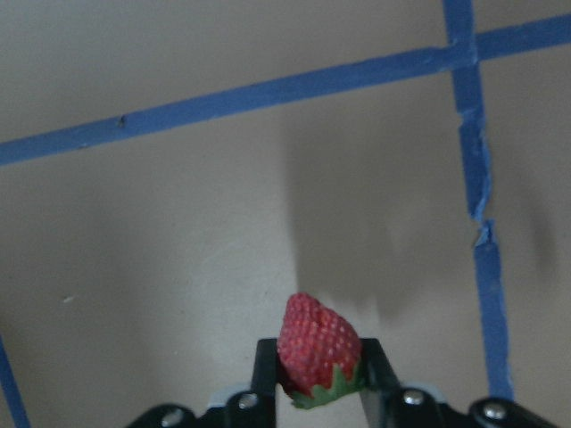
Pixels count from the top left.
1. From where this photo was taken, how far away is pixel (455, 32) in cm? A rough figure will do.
about 15 cm
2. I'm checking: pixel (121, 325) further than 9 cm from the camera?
yes
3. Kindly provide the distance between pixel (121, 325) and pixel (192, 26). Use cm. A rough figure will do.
about 14 cm
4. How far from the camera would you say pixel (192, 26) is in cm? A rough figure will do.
about 16 cm
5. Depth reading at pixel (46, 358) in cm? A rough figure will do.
about 21 cm
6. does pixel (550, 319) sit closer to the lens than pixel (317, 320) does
no
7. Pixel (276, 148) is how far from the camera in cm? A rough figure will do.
about 17 cm
